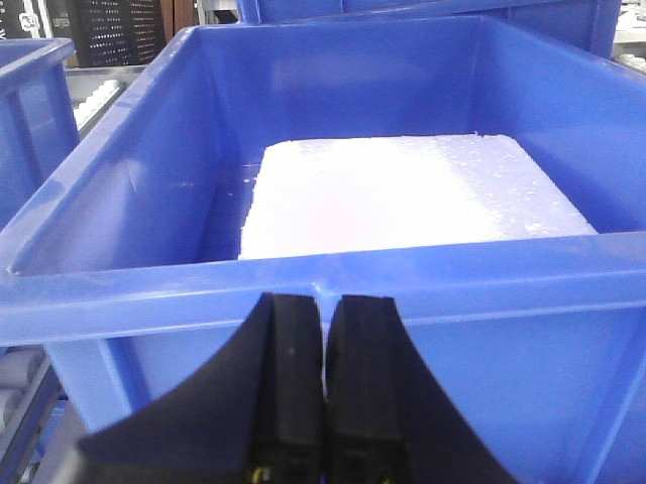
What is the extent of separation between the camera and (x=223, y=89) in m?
0.593

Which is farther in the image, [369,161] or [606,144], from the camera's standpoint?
[369,161]

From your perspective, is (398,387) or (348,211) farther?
(348,211)

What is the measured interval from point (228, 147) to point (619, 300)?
0.514 m

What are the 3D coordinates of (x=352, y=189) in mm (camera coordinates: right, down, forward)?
(34, -25, 404)

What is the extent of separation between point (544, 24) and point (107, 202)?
1.888 ft

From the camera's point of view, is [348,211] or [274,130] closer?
[348,211]

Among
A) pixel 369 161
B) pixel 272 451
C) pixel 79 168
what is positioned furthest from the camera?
pixel 369 161

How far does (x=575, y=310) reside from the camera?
6.59 inches

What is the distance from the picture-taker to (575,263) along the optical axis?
0.167 meters

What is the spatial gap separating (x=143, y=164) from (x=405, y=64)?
1.204 ft

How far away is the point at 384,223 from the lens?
35.6 cm

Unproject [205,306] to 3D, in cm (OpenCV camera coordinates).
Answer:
(-3.5, 2.9, 16.6)

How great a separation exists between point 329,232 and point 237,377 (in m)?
0.270

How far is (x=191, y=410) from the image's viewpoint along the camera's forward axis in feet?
0.230

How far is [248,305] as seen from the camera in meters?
0.163

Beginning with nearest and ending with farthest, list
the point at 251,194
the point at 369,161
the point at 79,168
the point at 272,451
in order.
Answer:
1. the point at 272,451
2. the point at 79,168
3. the point at 369,161
4. the point at 251,194

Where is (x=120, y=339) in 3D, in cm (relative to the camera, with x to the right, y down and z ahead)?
(-7.0, 4.4, 18.3)

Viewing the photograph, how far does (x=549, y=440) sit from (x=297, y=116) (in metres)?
0.458

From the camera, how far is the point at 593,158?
0.376 meters

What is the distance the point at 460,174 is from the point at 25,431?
0.371 metres

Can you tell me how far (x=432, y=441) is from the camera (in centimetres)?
7.1

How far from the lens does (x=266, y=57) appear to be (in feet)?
1.888
